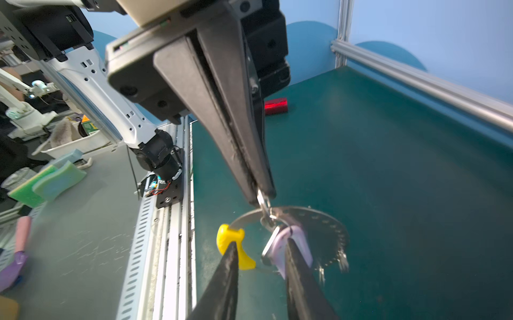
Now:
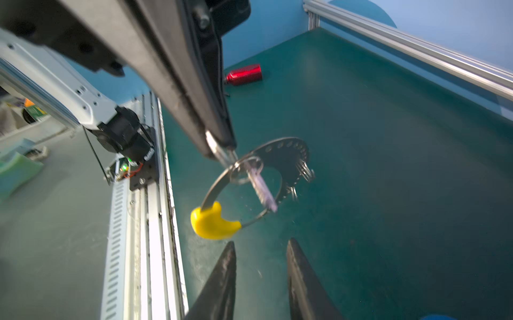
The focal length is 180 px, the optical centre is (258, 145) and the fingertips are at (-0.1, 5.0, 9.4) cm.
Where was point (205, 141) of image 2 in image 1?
[252, 189]
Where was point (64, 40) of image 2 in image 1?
[150, 99]
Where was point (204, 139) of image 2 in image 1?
[251, 188]
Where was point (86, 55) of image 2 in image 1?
[160, 108]
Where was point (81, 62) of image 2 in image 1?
[154, 113]
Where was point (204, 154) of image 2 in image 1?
[249, 200]
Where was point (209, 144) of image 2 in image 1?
[256, 194]
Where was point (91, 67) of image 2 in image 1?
[160, 117]
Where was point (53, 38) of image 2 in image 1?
[145, 98]
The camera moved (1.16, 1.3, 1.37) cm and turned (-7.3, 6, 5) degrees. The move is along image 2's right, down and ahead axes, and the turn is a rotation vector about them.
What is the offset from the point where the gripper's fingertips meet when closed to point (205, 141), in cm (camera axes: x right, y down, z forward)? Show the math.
Match in image 1: (252, 189)
Lens distortion: small
Corrected for the turn = (252, 189) rotated by (7.3, -6, -5) degrees = (236, 167)
Shift in x = 236 - 205 = 31 px
Pixels from centre = 236 - 258 = -22 px
Depth = (focal length * move right - pixels from centre * move ahead) / shift = (180 * 1.16 - (-22) * 1.37) / 31 = (208.8 - (-30.14)) / 31 = 238.94 / 31 = 7.7 cm
Right of the camera = (x - centre x) * depth / focal length = (205 - 258) * 7.7 / 180 = -2.3 cm
Down from the camera = (y - centre y) * depth / focal length = (141 - 145) * 7.7 / 180 = -0.2 cm
Offset = (right, down, depth) - fingertips = (-2.3, -0.2, 7.7) - (-0.1, 5.0, 9.4) = (-2.2, -5.2, -1.7) cm
Would the fingertips close on that exact spot? no
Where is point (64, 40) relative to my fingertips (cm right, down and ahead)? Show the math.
Match in image 1: (150, 99)
Lens distortion: small
Corrected for the turn = (150, 99) rotated by (7.3, -6, -5) degrees = (112, 81)
Shift in x = 112 - 64 = 48 px
Pixels from centre = 112 - 258 = -146 px
Depth = (focal length * move right - pixels from centre * move ahead) / shift = (180 * 1.16 - (-146) * 1.37) / 48 = (208.8 - (-200.02)) / 48 = 408.82 / 48 = 8.5 cm
Right of the camera: about -9.2 cm
Down from the camera: about -4.7 cm
Offset = (right, down, depth) - fingertips = (-9.2, -4.7, 8.5) - (-0.1, 5.0, 9.4) = (-9.1, -9.7, -0.9) cm
Would the fingertips close on that exact spot? no
